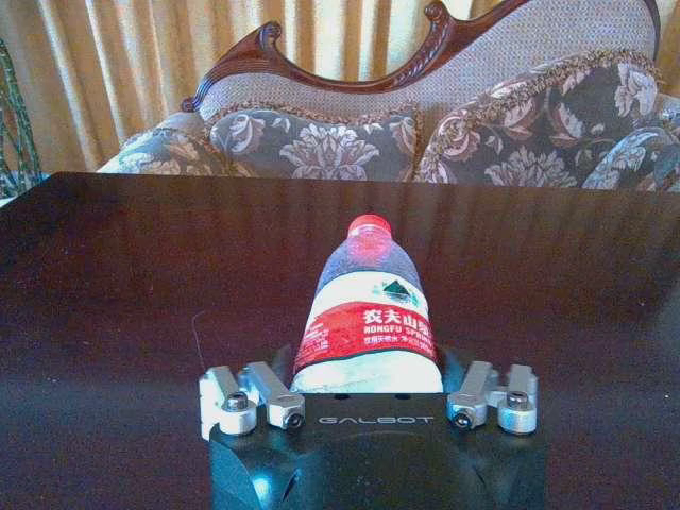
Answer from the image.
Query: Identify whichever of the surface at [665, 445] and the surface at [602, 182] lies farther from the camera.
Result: the surface at [602, 182]
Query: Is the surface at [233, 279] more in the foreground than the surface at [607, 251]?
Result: yes
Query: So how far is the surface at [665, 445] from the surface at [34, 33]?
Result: 250.2 cm
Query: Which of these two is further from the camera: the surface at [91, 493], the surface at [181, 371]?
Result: the surface at [181, 371]
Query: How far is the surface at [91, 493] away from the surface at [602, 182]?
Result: 138.9 cm
